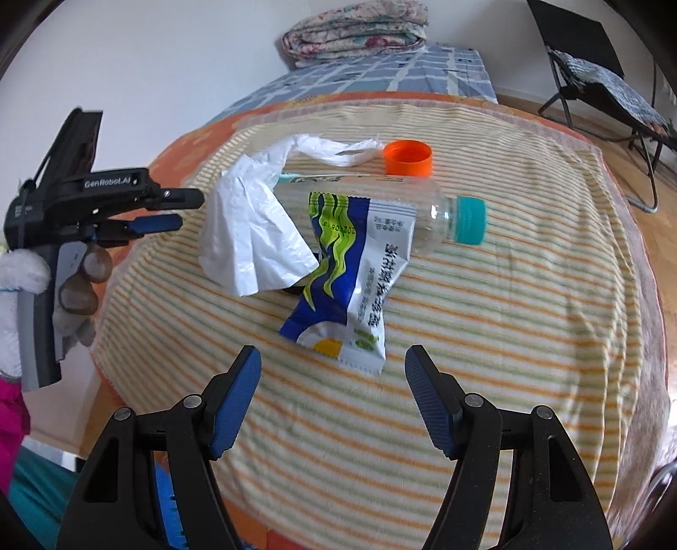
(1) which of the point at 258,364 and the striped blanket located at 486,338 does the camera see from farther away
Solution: Looks like the striped blanket located at 486,338.
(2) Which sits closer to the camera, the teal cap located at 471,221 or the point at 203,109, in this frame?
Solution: It's the teal cap located at 471,221.
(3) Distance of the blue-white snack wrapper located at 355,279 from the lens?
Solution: Depth: 140 mm.
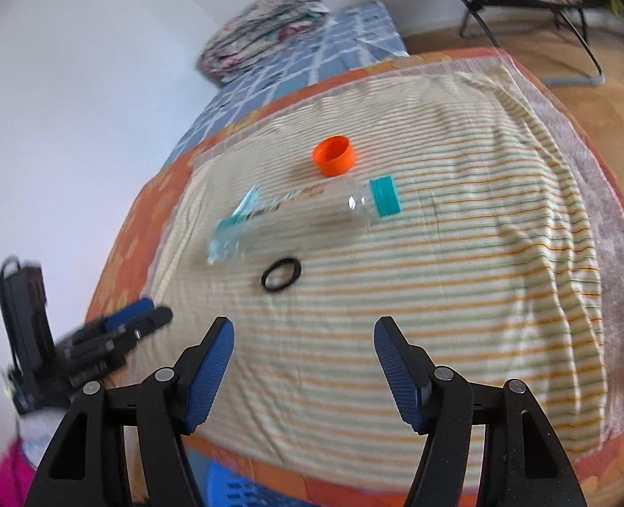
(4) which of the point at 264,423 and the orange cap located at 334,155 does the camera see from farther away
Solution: Looks like the orange cap located at 334,155.
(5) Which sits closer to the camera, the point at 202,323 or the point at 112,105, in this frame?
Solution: It's the point at 202,323.
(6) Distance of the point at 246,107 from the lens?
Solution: Depth: 716 mm.
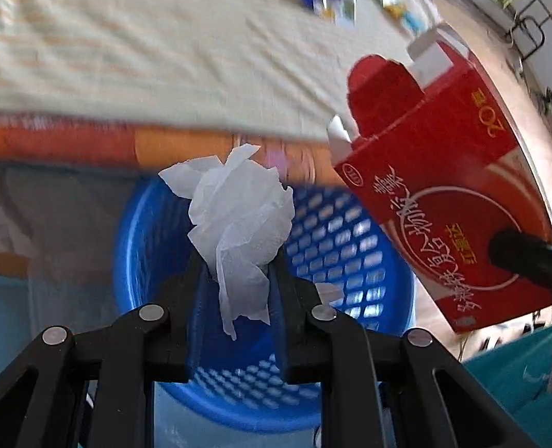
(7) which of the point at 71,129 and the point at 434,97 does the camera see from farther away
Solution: Looks like the point at 71,129.
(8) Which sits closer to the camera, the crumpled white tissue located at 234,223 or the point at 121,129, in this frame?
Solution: It's the crumpled white tissue located at 234,223.
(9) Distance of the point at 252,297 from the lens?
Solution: Depth: 99 mm.
